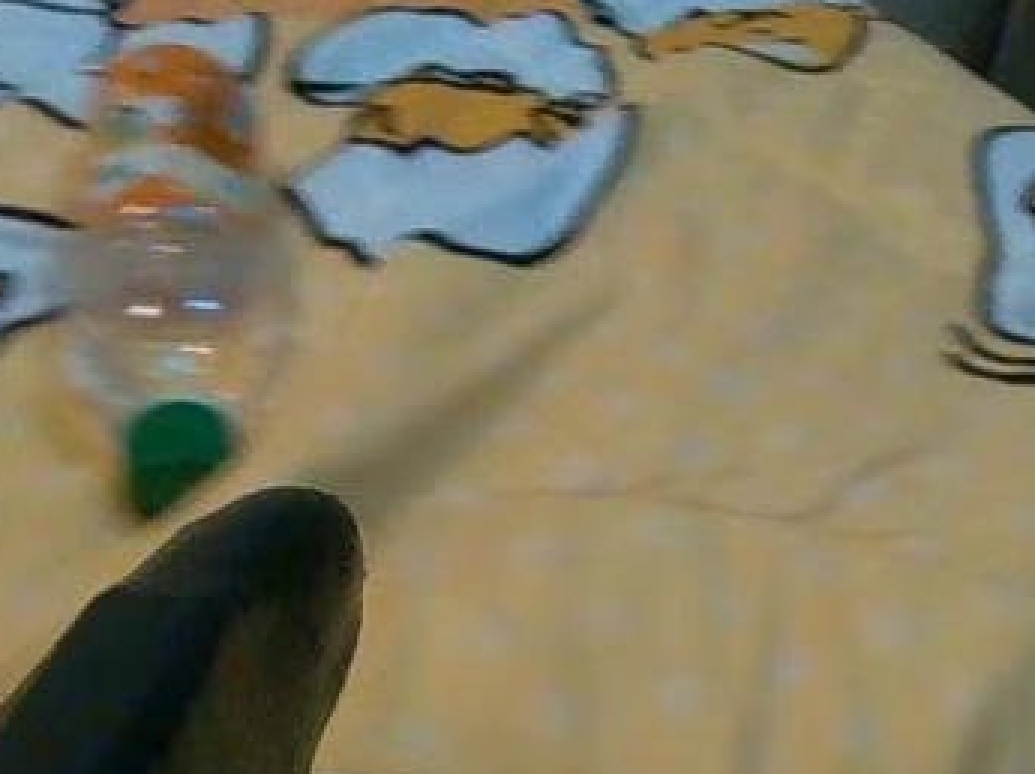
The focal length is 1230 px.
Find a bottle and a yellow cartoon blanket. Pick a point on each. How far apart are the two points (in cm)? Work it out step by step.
Bottle: at (178, 256), depth ≈ 33.4 cm
Yellow cartoon blanket: at (751, 385), depth ≈ 35.6 cm
Difference in the image plane ≈ 16.2 cm
Depth difference = 35.6 − 33.4 = 2.2 cm
Distance = √(difference in the image plane² + depth difference²) = √(16.2² + 2.2²) = 16.3 cm
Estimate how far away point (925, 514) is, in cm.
32.8
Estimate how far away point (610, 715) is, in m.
0.273
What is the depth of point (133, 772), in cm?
6.2
